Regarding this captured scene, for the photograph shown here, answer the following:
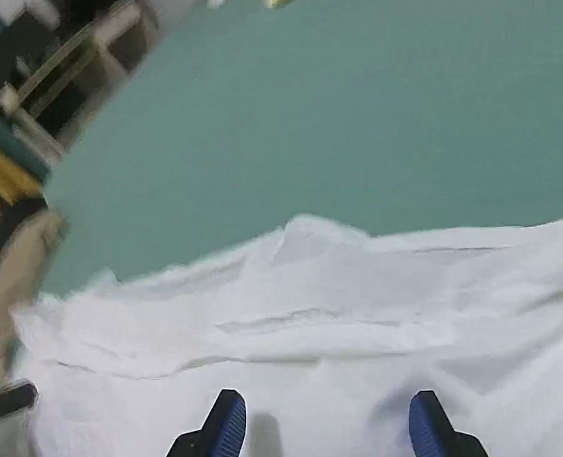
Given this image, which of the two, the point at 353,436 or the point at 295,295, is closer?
the point at 353,436

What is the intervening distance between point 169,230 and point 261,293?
0.527 feet

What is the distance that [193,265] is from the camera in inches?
10.12

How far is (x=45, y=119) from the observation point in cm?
157.7

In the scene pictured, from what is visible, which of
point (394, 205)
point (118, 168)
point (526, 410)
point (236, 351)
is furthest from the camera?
point (118, 168)

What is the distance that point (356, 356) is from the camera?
0.15 meters

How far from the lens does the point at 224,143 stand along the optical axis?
37.2cm

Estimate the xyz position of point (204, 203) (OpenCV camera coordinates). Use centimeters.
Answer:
(-6.5, -2.2, 32.3)

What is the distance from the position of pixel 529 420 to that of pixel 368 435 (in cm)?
6.1

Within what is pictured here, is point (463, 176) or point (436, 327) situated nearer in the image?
point (436, 327)

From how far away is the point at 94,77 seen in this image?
1.69 m

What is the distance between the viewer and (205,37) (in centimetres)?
79.1

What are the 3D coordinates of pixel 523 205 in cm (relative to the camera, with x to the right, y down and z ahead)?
(12.0, -1.7, 17.0)

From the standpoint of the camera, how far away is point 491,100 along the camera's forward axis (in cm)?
22.7

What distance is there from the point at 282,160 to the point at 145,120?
39.5cm

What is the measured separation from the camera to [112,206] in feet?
1.45

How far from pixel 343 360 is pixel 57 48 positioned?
82.02 inches

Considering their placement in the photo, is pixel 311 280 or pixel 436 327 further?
pixel 311 280

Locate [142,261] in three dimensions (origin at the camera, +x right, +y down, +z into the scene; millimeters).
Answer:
(-122, 25, 326)

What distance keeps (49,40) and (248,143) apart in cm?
187.6

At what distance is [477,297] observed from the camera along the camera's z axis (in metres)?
0.14

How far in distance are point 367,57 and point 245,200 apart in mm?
186

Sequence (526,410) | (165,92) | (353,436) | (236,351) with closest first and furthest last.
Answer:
(526,410) → (353,436) → (236,351) → (165,92)
